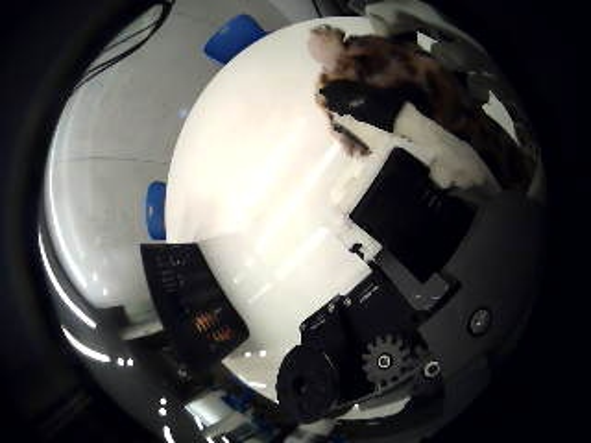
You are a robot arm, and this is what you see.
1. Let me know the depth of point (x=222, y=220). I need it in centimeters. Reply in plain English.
The estimated depth of point (x=222, y=220) from the camera is 22.2cm.
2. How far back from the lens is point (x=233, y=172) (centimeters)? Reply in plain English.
Measured from the camera, point (x=233, y=172) is 20.1cm away.
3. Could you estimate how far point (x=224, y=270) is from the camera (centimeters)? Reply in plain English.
Looking through the camera, point (x=224, y=270) is about 23.0cm away.
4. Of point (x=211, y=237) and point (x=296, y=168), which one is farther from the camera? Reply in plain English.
Comparing point (x=211, y=237) and point (x=296, y=168), the more distant object is point (x=211, y=237).
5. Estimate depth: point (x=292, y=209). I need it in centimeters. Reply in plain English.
The camera depth at point (x=292, y=209) is 14.9cm.
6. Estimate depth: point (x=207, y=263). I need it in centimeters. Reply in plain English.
Point (x=207, y=263) sits 26.7cm from the camera.
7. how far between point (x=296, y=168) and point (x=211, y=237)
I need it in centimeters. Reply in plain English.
Taking depth into account, point (x=296, y=168) and point (x=211, y=237) are 21.4cm apart.
